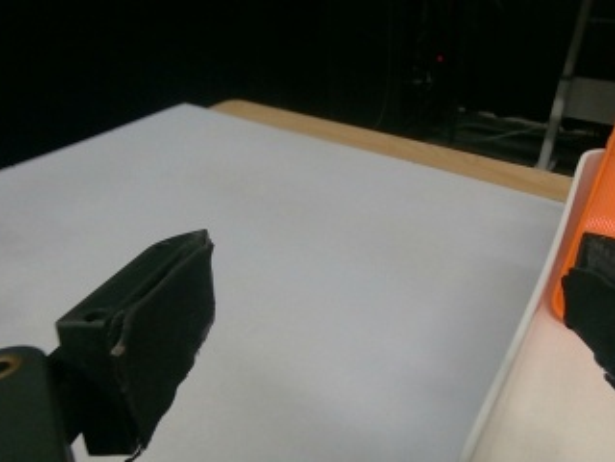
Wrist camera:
Which is closer to the camera if you compare the surface at (333, 129) and the surface at (571, 54)?
A. the surface at (571, 54)
B. the surface at (333, 129)
B. the surface at (333, 129)

Find the depth of the surface at (552, 407).
A. 14.1 cm
B. 21.5 cm
B. 21.5 cm

Report the depth value at the surface at (70, 203).
A. 25.3 cm
B. 135.5 cm
C. 77.4 cm
D. 44.2 cm
D. 44.2 cm

